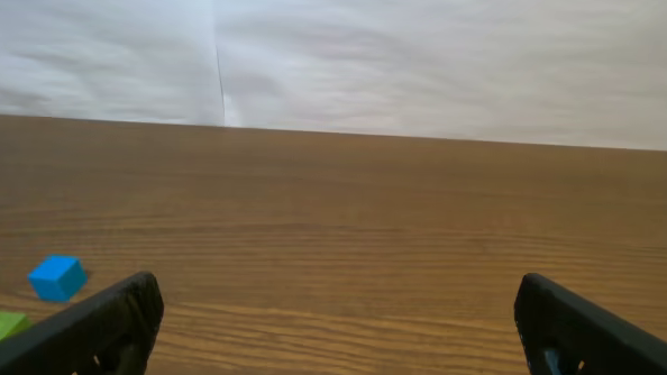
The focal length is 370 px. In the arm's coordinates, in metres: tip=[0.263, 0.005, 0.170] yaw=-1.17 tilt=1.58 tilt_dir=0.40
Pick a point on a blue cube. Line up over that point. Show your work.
Blue cube: at (57, 276)
Where the gripper would land: below the image
Error right in the image ≈ -0.235 m
Error up in the image ≈ 0.154 m
Image right, in the arm's axes = (cos(yaw), sin(yaw)) = (cos(-1.17), sin(-1.17)) = (0.390, -0.921)
Image up, in the arm's axes = (-sin(yaw), cos(yaw)) = (0.921, 0.390)
Move = error right × image right + error up × image up = -0.235 × (0.390, -0.921) + 0.154 × (0.921, 0.390) = (0.050, 0.276) m
Target = tip + move = (0.263, 0.005) + (0.050, 0.276) = (0.313, 0.281) m
Distance to move = √(0.050² + 0.276²) = 0.280 m
Lined up already (within 0.02 m)? 0.280 ≥ 0.02, so no
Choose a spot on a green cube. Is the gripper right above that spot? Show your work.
Green cube: at (0, 327)
Where the gripper would land: below the image
Error right in the image ≈ -0.238 m
Error up in the image ≈ 0.102 m
Image right, in the arm's axes = (cos(yaw), sin(yaw)) = (cos(-1.17), sin(-1.17)) = (0.390, -0.921)
Image up, in the arm's axes = (-sin(yaw), cos(yaw)) = (0.921, 0.390)
Move = error right × image right + error up × image up = -0.238 × (0.390, -0.921) + 0.102 × (0.921, 0.390) = (0.001, 0.259) m
Target = tip + move = (0.263, 0.005) + (0.001, 0.259) = (0.264, 0.264) m
Distance to move = √(0.001² + 0.259²) = 0.259 m
Lined up (within 0.02 m)? 0.259 ≥ 0.02, so no
